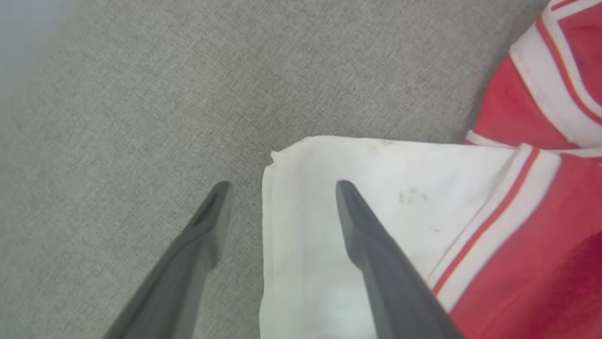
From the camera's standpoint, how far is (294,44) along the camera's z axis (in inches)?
5.90

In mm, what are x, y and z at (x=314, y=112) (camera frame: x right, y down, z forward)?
(7, -32, 147)

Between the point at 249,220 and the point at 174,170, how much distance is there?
52 millimetres

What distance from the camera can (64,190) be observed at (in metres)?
0.15

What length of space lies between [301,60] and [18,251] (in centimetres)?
20.6

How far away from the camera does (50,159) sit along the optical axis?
0.15 m

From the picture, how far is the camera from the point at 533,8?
15.3cm

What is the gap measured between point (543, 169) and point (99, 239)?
24.9 cm

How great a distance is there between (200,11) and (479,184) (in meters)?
0.19

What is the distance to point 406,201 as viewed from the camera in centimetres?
14.0

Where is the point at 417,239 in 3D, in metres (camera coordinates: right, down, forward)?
(0.062, 0.037, 0.139)

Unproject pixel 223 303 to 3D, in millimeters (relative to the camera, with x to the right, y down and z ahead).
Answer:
(-43, 74, 141)

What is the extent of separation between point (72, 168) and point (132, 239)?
0.06 metres

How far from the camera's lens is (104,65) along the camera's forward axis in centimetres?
15.3

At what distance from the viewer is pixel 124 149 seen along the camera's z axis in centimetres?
14.7

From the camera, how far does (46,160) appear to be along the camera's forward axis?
0.15m

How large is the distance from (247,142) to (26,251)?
0.494 feet

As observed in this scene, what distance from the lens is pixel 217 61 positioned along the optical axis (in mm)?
150
